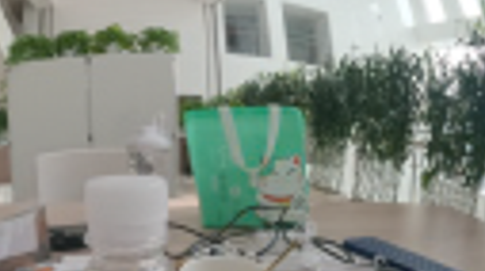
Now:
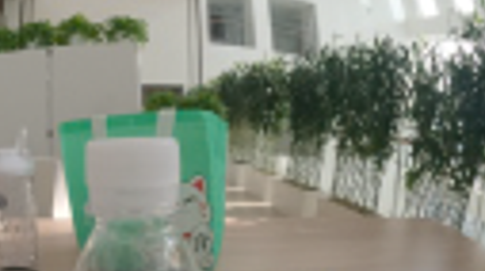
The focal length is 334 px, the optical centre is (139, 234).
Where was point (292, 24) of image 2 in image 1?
[305, 34]
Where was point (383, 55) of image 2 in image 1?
[398, 64]
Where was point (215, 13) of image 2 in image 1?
[231, 24]
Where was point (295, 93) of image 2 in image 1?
[318, 101]
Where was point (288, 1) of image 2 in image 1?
[301, 11]
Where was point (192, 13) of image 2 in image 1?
[209, 24]
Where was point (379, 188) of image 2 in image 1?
[398, 189]
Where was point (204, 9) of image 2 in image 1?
[220, 20]
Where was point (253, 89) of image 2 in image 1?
[275, 98]
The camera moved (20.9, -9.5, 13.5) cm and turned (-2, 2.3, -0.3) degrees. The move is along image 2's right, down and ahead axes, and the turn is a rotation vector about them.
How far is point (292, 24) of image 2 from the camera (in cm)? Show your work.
Same point in image 1: (305, 34)
Lens distortion: too large to triangulate
Estimated depth ≈ 545.1 cm
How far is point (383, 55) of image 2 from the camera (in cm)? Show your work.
Same point in image 1: (398, 64)
Lens distortion: too large to triangulate
Estimated depth ≈ 174.7 cm
